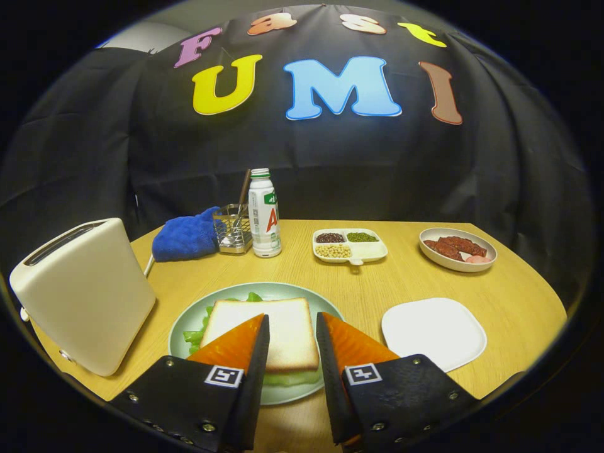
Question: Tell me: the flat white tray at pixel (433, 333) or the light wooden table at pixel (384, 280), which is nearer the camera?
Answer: the flat white tray

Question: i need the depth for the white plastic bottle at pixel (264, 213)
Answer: 41.7 cm

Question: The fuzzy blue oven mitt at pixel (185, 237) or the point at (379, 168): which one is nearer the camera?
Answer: the fuzzy blue oven mitt at pixel (185, 237)

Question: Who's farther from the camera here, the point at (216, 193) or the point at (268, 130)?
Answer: the point at (216, 193)

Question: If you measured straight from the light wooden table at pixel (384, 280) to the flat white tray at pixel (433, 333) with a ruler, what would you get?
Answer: 15.8 cm

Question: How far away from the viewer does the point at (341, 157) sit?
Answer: 58.9 cm

